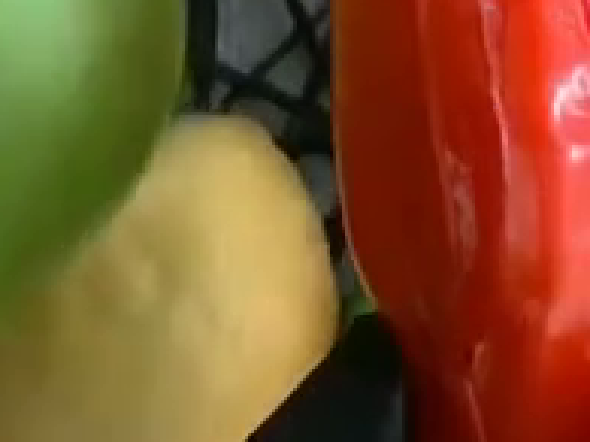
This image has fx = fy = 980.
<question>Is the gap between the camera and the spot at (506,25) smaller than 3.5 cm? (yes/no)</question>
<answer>No.</answer>
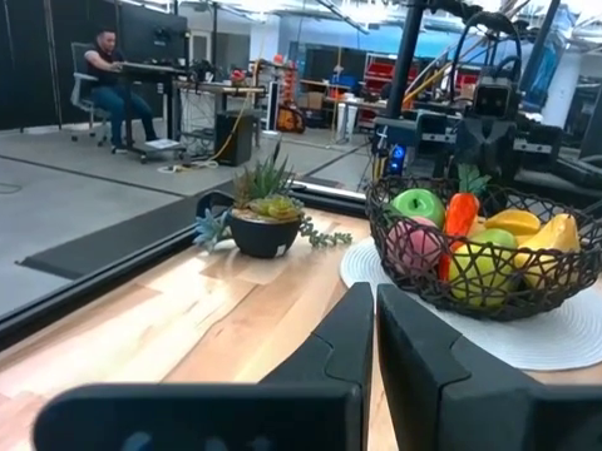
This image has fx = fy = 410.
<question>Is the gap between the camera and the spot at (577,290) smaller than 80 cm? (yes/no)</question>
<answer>Yes.</answer>
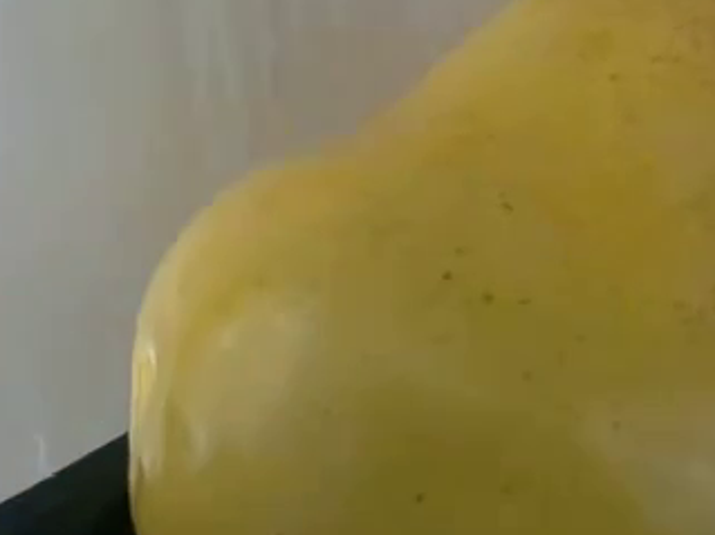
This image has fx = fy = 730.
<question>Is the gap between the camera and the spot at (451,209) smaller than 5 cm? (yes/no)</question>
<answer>No.</answer>
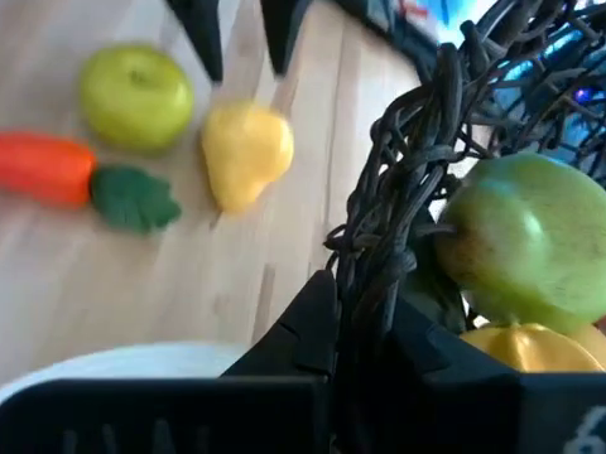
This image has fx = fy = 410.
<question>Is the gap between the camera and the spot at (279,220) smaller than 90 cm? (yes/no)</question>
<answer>Yes.</answer>
